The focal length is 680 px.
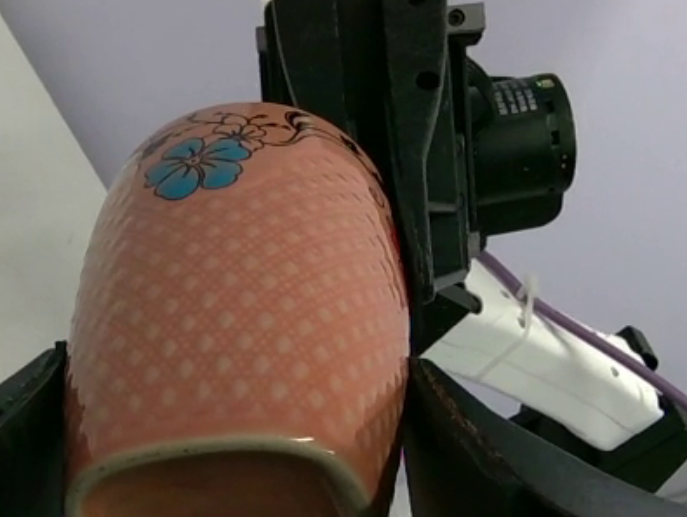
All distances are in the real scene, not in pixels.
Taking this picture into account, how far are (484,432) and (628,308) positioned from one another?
0.780 metres

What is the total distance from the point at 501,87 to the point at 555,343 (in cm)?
17.0

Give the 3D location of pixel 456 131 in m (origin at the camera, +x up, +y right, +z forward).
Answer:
(0.045, 0.040, 0.249)

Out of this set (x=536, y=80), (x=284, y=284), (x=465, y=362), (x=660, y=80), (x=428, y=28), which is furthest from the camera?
(x=660, y=80)

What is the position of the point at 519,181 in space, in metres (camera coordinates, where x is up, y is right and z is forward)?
(0.034, 0.078, 0.318)

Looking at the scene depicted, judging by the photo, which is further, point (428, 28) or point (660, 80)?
point (660, 80)

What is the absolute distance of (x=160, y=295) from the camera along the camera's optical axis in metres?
0.115

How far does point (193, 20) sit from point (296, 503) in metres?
0.771

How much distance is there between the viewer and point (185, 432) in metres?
0.098

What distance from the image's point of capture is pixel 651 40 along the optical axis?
0.740 meters

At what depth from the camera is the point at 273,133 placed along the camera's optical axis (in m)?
0.155

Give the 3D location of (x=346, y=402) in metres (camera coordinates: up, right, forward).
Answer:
(-0.023, 0.000, 0.110)

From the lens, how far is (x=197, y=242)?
0.402ft

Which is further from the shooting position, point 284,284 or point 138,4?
point 138,4

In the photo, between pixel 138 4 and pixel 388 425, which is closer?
pixel 388 425

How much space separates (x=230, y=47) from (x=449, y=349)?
0.540m

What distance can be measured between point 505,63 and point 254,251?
0.702m

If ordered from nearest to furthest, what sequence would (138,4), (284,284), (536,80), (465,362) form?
(284,284), (536,80), (465,362), (138,4)

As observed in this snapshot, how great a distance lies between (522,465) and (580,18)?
745mm

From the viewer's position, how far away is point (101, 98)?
83.5cm

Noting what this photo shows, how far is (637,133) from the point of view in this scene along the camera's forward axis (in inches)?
30.13

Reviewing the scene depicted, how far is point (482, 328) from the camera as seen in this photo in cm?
38.6

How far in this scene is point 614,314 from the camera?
82.0 centimetres
